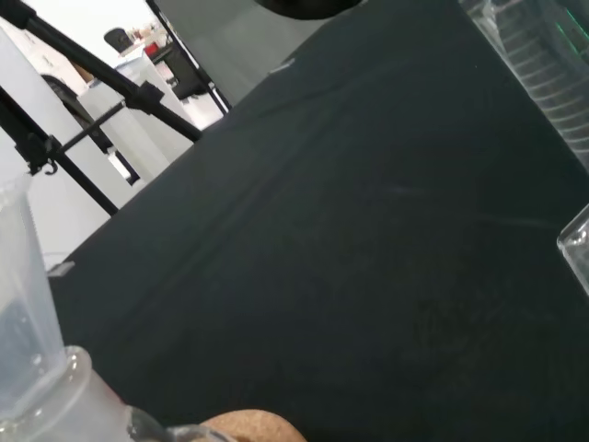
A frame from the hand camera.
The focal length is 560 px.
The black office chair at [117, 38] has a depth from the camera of 546 cm.
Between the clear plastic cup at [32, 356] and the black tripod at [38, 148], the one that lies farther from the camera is the black tripod.
